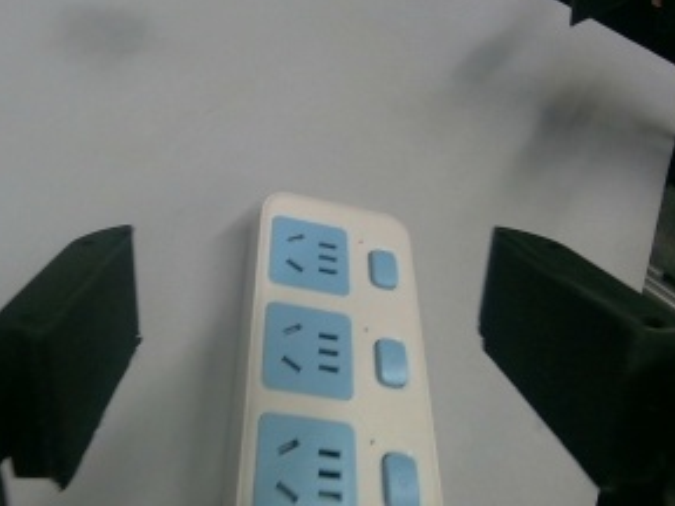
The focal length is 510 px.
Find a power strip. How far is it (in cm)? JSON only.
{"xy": [336, 448], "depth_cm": 17.2}
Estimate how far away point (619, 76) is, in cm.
42.9
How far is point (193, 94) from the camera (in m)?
0.297
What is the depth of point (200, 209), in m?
0.251
